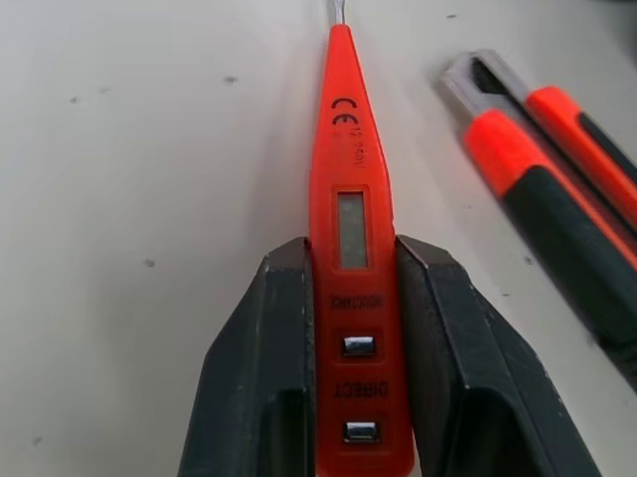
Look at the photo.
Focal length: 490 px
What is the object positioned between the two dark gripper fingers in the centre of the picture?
A red-orange tester screwdriver
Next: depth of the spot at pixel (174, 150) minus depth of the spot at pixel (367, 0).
About -2.6 cm.
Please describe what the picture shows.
A gripper with two dark fingers holds a red-orange tester screwdriver above a pale, speckled surface, with red and black tools lying to the right.
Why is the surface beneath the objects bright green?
The surface is not bright green; it is a pale whitish grey with small dark specks.
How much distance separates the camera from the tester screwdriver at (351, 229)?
About 9.3 cm.
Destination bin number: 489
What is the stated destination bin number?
The stated destination bin number is 489.
